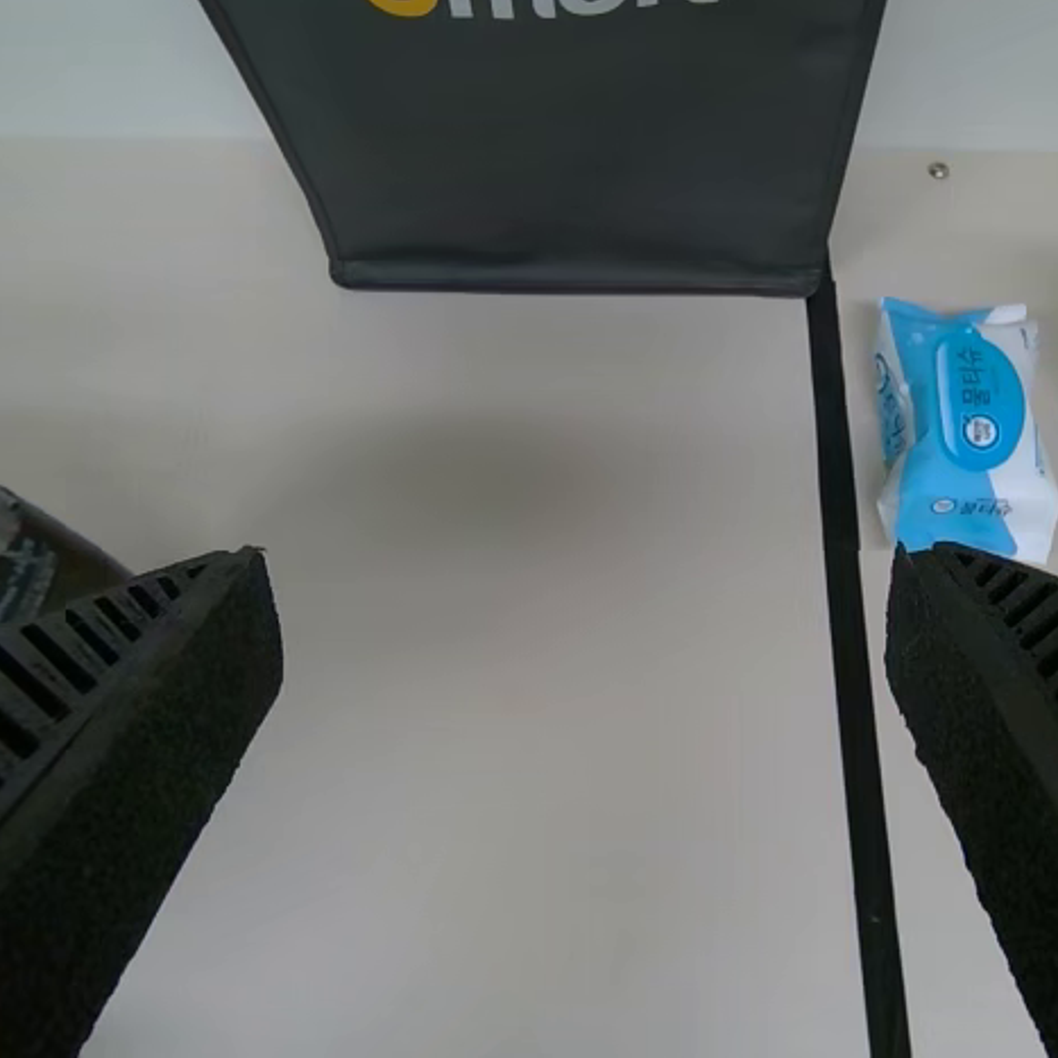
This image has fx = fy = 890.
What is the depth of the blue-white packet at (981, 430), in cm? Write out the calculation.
Physical size: about 7.9 cm
Endpoints: (882, 433), (1036, 429)
Size in the image = sqrt((1036 - 882)^2 + (433 - 429)^2) = 154 px
Depth = focal length * physical size / size in the image = 890 * 7.9 / 154 = 45.7 cm
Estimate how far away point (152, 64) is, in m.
0.542
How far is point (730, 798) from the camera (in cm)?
41.7
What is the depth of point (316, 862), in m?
0.402
